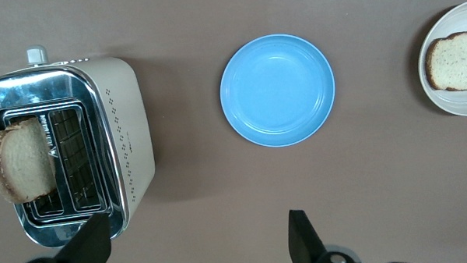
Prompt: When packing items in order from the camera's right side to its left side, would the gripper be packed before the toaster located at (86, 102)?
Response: yes

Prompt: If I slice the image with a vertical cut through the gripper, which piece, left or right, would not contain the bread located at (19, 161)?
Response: right

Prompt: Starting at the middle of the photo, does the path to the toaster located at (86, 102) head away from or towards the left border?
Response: towards

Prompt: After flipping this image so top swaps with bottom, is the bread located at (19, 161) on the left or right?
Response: left

